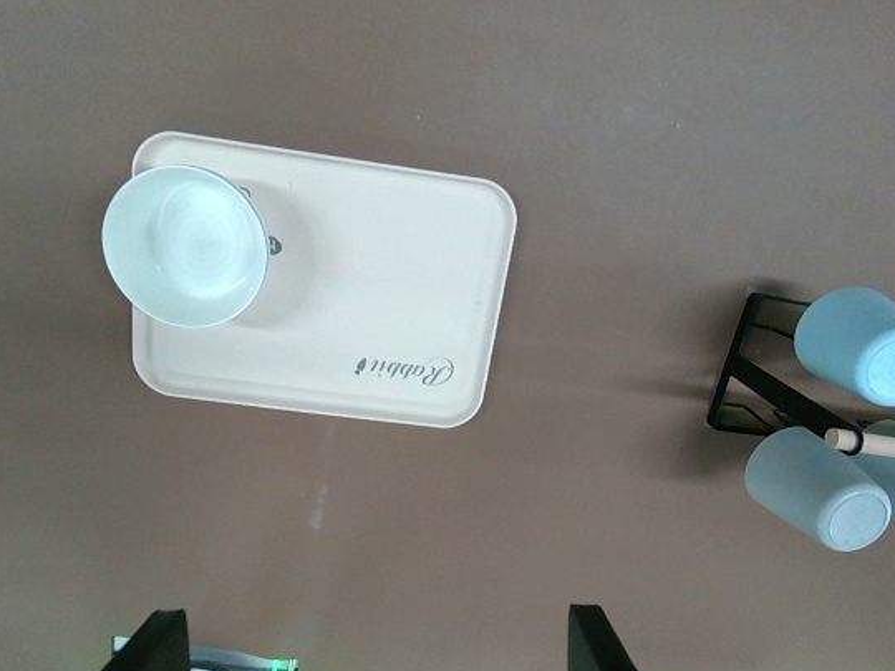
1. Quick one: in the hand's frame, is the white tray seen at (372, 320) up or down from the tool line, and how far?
You'd move 7.6 centimetres up.
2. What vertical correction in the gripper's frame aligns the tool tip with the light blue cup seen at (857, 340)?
Move 6.3 centimetres up.
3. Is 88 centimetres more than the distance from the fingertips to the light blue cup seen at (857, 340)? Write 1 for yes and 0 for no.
1
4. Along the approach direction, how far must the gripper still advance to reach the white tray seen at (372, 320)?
That'd be 40.0 centimetres.
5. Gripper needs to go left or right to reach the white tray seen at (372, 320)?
The white tray seen at (372, 320)? left.
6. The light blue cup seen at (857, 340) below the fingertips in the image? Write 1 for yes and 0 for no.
0.
